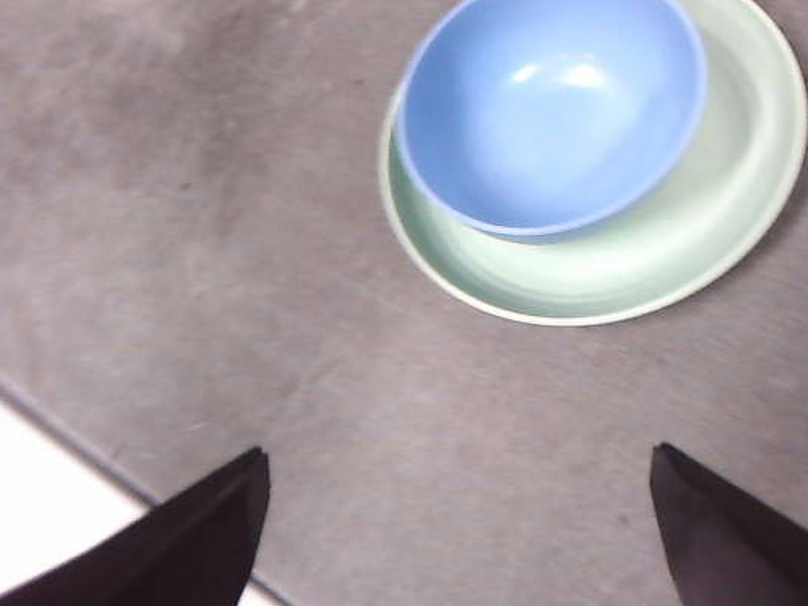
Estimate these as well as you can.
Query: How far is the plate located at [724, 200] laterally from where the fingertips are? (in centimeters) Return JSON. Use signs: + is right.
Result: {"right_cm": 12.5}
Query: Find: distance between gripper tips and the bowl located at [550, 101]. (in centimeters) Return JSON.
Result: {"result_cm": 29.4}
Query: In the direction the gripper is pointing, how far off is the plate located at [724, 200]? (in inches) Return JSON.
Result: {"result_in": 8.6}
